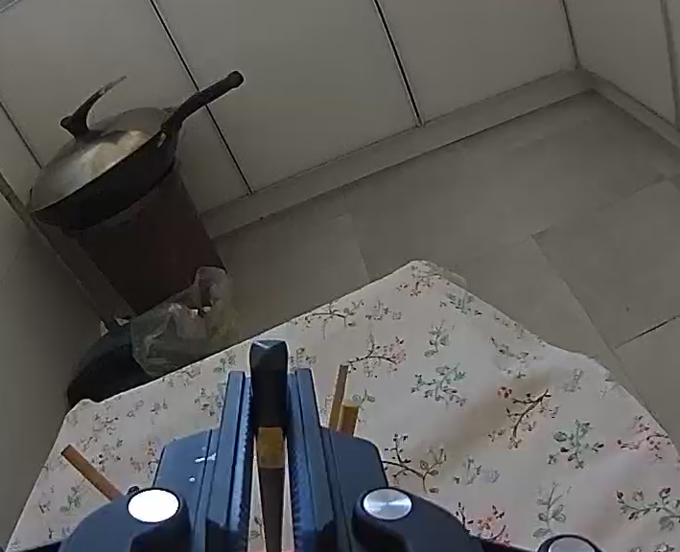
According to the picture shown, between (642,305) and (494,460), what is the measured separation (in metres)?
0.509

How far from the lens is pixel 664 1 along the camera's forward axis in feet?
2.537

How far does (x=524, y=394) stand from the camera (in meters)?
0.454

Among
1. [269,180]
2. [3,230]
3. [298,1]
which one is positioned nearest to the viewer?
[3,230]

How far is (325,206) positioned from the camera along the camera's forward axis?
1.328 m

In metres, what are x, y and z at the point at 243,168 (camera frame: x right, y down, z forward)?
(-0.209, -0.235, 1.263)

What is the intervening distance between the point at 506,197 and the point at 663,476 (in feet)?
2.686

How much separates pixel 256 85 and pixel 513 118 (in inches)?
23.28

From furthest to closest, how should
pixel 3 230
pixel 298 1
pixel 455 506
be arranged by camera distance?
pixel 298 1 → pixel 3 230 → pixel 455 506

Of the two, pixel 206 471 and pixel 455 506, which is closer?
pixel 206 471

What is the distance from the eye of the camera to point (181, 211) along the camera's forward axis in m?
1.055

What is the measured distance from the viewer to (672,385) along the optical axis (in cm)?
67.9

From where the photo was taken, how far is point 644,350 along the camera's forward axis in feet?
2.424

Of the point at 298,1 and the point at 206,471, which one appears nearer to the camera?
the point at 206,471

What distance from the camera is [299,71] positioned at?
45.31 inches

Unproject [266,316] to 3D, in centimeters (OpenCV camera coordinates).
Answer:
(-13.8, 7.7, 110.4)

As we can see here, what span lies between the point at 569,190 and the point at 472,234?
211mm

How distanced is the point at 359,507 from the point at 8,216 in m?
1.126

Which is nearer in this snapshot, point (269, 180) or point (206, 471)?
point (206, 471)

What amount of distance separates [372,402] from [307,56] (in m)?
0.847

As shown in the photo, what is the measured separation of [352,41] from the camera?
1132mm

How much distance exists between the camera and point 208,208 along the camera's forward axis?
1.307 m

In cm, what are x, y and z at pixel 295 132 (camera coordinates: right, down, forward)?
(-9.1, -30.5, 123.2)
